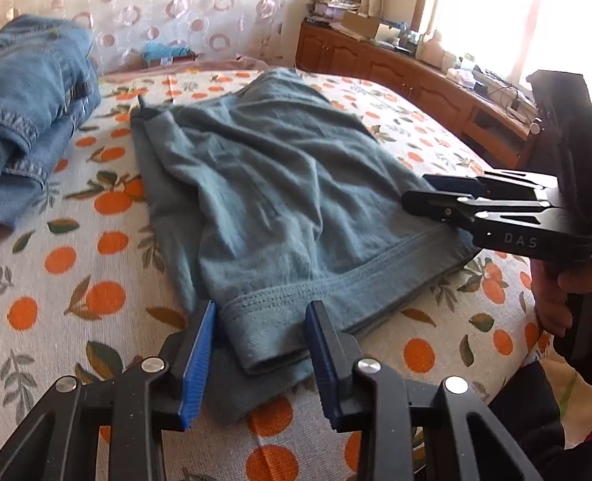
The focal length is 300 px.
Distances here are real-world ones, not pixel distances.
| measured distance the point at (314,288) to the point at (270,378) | 1.8 in |
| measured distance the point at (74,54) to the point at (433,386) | 11.5 in |
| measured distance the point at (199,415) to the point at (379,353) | 3.5 in |
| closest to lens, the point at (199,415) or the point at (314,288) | the point at (199,415) |
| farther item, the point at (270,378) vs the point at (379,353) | the point at (379,353) |
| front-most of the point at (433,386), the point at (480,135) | the point at (433,386) |
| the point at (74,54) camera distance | 5.9 in |
